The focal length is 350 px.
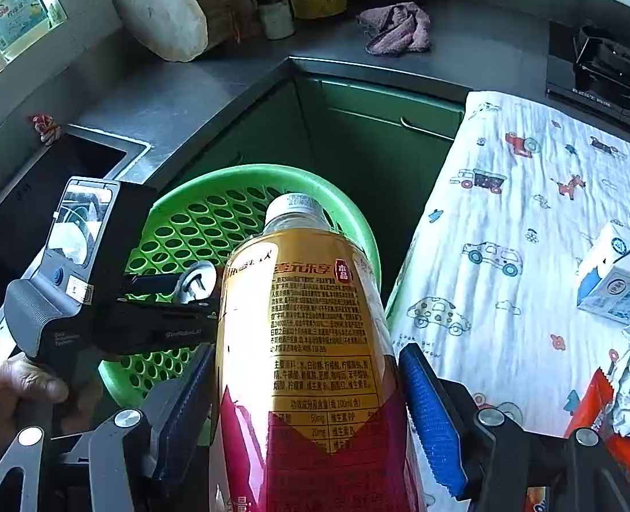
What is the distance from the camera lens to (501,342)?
22.2 centimetres

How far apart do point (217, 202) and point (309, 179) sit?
0.369 ft

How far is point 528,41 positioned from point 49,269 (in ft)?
2.617

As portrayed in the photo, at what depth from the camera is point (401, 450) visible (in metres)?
0.086

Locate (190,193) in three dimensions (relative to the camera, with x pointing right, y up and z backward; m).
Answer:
(-0.132, 0.067, -0.356)

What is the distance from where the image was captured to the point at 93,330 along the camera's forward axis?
0.550 feet

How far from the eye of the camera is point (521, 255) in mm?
257

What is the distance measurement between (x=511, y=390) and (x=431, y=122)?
1.444ft

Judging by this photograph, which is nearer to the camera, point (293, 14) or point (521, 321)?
point (521, 321)

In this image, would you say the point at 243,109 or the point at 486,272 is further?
the point at 243,109

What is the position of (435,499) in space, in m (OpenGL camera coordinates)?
(0.077, -0.152, -0.174)

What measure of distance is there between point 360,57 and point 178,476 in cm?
60.2

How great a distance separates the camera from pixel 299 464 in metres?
0.076

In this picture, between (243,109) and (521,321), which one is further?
(243,109)

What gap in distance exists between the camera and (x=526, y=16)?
586mm

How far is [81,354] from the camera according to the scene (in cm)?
16.5

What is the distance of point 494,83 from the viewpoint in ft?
1.407
